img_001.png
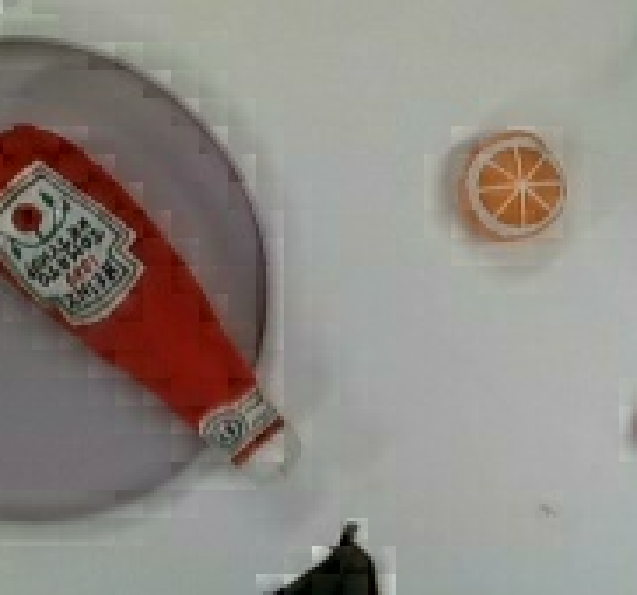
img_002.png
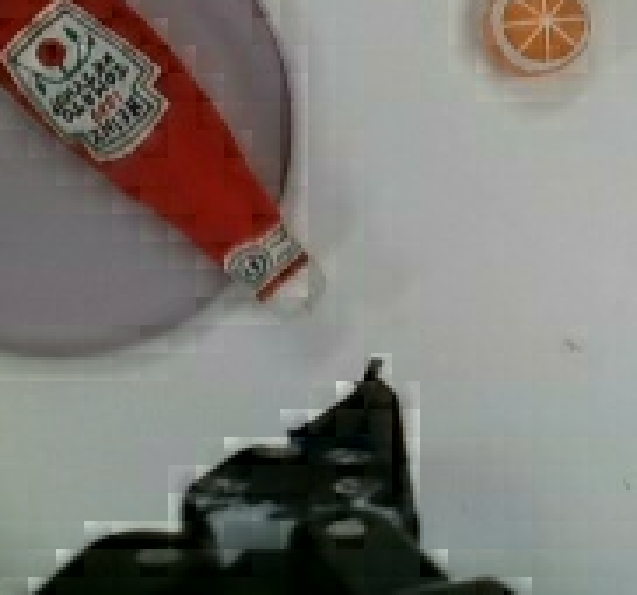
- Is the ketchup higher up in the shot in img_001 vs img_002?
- no
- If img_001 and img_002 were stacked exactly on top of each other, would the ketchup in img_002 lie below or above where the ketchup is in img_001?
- above
